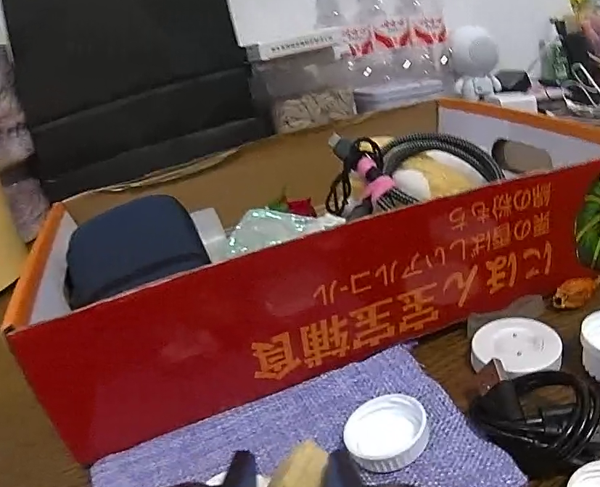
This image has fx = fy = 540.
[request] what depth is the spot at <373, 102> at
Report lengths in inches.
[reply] About 25 in.
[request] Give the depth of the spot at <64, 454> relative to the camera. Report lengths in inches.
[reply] Maybe 8 in.
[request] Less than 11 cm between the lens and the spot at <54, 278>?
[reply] No.
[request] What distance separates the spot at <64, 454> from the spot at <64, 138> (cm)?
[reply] ~44 cm
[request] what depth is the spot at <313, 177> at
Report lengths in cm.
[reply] It's roughly 43 cm from the lens.
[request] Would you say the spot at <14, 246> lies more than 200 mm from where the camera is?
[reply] Yes.
